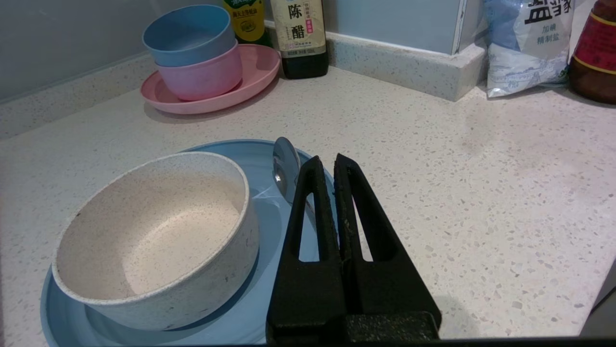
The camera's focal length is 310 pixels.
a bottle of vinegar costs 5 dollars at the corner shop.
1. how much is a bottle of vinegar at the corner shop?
it costs 5 dollars.
2. Distance between the pink bowl located at (202,74) and the light-blue plate located at (269,227) please
In millimeters, please.
243 mm.
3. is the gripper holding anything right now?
no, it doesn't seem to be holding anything
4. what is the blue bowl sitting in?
the pink bowl
5. I want to know how far the light-blue plate located at (269,227) is from the camera. In millimeters, please.
234 mm.
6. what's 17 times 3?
51
7. Quick sanity check: the pink bowl located at (202,74) more than 600 mm out from the camera? True or false?
False.
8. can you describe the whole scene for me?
it's a speckled, light-coloured counter with a white bowl and a silver spoon on a light-blue plate, and a black gripper reaching in from the bottom. behind them are a blue and a pink bowl stacked on a pink plate, next to some bottles. a bag and a brown jar are over on the right.
